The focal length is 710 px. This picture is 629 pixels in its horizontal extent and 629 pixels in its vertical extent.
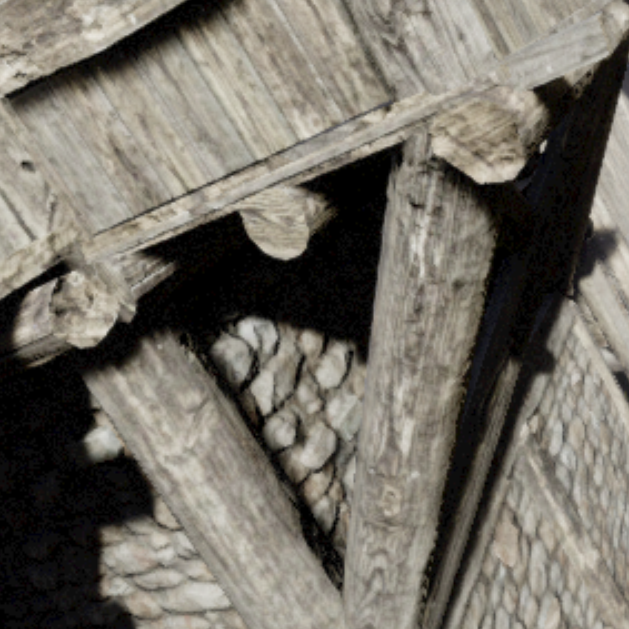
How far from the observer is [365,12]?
7.65ft

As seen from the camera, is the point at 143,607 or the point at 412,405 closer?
the point at 412,405

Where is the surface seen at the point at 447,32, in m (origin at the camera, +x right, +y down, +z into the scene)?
(0.44, -0.94, 2.23)

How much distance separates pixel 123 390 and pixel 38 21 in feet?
5.48

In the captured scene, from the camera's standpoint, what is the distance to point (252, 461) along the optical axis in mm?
3881

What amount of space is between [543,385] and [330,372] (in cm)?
281

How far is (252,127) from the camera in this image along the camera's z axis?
2.89 meters

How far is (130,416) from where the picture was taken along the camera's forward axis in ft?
12.3

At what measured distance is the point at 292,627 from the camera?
398 centimetres

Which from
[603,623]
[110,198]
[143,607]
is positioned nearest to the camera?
[110,198]

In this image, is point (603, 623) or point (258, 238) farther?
point (603, 623)

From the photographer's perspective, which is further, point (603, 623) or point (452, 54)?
point (603, 623)

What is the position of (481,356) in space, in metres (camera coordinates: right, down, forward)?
(1.11, 0.27, 4.59)

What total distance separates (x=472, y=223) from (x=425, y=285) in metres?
0.32

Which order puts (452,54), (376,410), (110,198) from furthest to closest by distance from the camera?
(110,198)
(376,410)
(452,54)

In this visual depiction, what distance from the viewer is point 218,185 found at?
119 inches

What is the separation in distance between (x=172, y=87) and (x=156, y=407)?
1.54 m

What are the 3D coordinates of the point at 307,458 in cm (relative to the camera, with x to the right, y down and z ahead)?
(1, 80, 429)

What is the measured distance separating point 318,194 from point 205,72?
0.65m

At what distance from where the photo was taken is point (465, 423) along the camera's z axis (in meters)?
4.44

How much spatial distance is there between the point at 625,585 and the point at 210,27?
651cm

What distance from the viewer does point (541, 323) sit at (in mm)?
6977

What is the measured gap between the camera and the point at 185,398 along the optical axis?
12.3 ft
